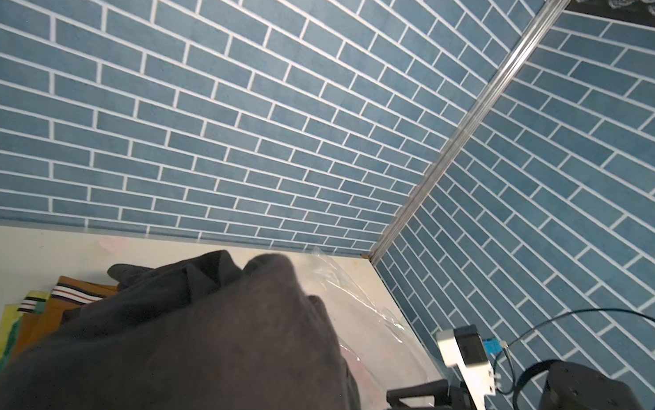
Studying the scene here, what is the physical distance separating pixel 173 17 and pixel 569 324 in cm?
97.8

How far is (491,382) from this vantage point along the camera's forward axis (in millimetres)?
321

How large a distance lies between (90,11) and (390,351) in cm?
90.0

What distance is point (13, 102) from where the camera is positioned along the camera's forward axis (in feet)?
1.510

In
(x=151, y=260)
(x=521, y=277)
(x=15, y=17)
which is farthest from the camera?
(x=521, y=277)

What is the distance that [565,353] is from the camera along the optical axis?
2.232 ft

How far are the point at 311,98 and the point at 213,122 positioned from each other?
223 mm

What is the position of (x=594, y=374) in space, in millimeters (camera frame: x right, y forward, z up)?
(262, 305, -156)

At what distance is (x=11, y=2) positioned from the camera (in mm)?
397

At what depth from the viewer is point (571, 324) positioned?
2.233 feet

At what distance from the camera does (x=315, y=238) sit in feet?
3.228

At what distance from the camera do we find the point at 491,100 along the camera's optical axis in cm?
88.4

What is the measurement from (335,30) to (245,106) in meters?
0.234

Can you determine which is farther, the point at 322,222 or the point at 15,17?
the point at 322,222

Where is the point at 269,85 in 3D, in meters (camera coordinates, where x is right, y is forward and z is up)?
(-0.126, 0.625, 0.233)

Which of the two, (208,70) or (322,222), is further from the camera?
(322,222)

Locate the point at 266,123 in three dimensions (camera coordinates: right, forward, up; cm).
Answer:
(-14.2, 67.3, 17.2)

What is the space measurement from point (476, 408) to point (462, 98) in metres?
0.769

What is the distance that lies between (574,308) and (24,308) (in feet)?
3.317

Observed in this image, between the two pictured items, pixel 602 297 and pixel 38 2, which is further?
pixel 602 297

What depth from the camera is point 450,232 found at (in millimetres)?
939

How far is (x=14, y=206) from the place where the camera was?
54.7 centimetres

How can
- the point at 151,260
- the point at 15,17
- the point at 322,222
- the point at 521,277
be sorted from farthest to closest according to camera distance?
the point at 322,222 → the point at 521,277 → the point at 151,260 → the point at 15,17
